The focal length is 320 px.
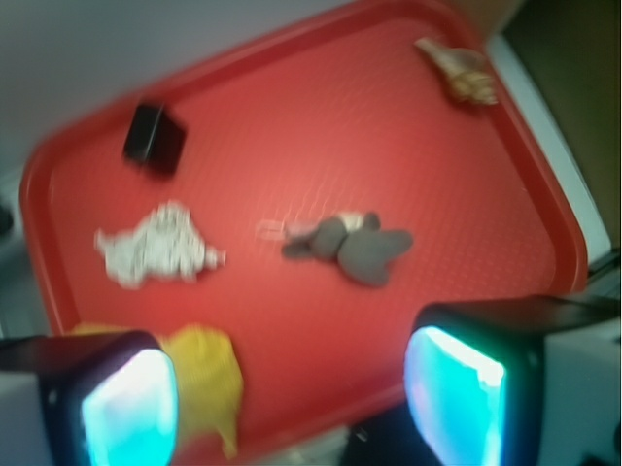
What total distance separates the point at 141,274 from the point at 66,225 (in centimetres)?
8.7

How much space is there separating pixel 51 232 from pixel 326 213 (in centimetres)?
23.1

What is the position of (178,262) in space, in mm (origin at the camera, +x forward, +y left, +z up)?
(217, 80, -17)

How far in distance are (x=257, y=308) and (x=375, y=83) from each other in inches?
8.19

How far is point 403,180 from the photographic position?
25.2 cm

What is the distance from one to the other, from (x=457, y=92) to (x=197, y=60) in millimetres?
215

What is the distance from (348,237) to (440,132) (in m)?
0.129

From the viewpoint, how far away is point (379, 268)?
0.204m

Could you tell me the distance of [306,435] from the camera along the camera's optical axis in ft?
0.724

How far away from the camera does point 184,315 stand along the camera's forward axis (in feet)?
0.803

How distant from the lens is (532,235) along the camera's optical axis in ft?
0.797

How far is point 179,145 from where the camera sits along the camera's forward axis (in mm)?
256

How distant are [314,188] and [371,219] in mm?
59

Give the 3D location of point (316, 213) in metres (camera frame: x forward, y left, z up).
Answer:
(0.251, -0.016, 0.019)

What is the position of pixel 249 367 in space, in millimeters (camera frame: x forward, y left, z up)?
(238, 34, -97)

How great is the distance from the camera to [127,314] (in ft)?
0.809

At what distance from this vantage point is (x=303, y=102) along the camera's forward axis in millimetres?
264

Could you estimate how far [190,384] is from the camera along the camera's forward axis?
19.9cm
